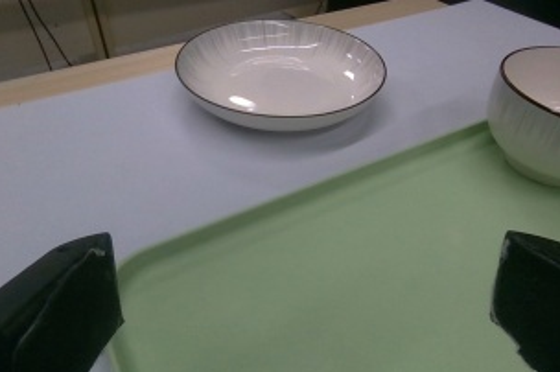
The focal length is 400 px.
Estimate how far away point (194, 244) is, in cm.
23.3
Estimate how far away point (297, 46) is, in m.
0.399
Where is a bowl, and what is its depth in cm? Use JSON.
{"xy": [282, 76], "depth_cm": 37.6}
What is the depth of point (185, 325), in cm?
20.0
